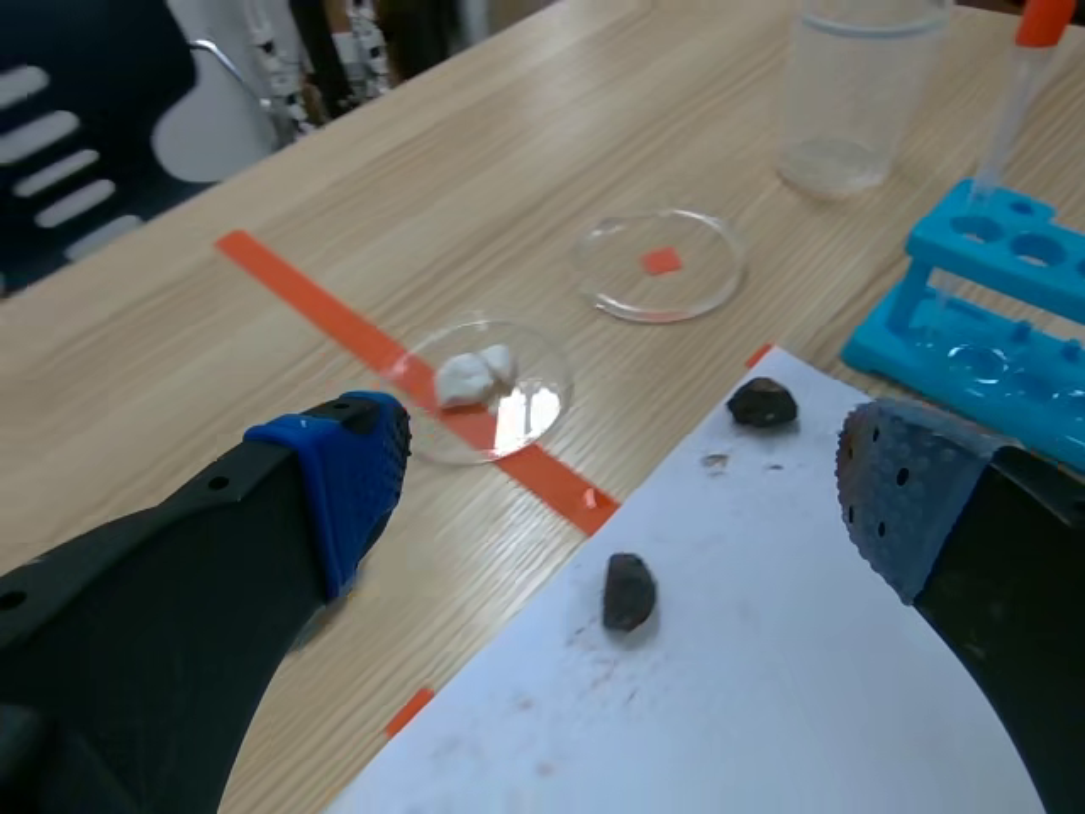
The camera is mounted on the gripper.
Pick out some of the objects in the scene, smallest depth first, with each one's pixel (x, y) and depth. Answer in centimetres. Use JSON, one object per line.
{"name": "plastic pipette", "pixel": [1041, 27], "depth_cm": 20.7}
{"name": "white paper sheet", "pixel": [775, 670], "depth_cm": 22.8}
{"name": "dark rock", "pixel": [629, 597], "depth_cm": 23.4}
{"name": "orange tape strip", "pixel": [422, 697], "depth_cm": 23.5}
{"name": "orange tape strip", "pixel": [585, 506], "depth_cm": 27.7}
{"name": "blue test tube rack", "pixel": [1019, 380], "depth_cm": 27.8}
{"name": "dark rock", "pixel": [762, 402], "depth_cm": 28.0}
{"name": "clear petri dish", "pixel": [517, 416], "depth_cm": 31.1}
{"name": "white stone", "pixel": [461, 380], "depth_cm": 31.1}
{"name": "white stone", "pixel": [497, 358], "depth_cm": 32.0}
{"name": "clear plastic cup", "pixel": [858, 72], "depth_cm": 34.0}
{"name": "clear petri dish", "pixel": [667, 265], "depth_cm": 36.6}
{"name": "black chair", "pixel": [97, 78], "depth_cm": 85.3}

